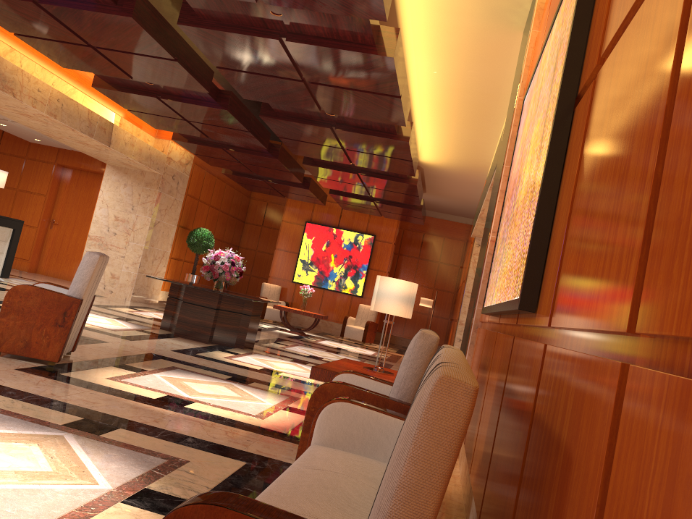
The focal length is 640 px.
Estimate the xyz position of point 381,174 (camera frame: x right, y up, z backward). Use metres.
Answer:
(0.65, 1.54, -11.62)

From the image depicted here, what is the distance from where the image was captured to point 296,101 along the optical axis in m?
7.91

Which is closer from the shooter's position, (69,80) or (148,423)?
(148,423)

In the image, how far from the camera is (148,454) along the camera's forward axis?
348 centimetres

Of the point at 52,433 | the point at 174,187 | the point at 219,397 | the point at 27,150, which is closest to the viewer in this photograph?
the point at 52,433

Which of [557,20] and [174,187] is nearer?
[557,20]

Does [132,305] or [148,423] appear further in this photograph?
[132,305]

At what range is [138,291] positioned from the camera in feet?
44.7

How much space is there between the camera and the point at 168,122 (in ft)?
35.4

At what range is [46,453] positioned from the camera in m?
3.15

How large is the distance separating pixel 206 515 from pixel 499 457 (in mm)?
1355

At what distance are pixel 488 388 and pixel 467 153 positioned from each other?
9278mm

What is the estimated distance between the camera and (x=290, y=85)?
7.32 m

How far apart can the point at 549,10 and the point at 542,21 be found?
55 centimetres

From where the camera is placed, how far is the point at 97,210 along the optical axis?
44.8 feet

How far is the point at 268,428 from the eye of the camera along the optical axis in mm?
4702

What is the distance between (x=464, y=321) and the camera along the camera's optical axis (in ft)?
40.5

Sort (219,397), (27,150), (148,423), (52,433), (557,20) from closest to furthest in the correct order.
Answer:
(557,20) → (52,433) → (148,423) → (219,397) → (27,150)

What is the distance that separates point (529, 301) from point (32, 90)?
8995 mm

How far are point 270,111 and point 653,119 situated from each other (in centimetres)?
822

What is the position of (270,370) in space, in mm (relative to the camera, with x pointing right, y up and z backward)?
(-909, -1329, -7776)

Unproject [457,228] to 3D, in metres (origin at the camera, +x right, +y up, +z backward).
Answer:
(3.39, 0.95, -19.40)

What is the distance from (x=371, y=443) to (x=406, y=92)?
5179mm
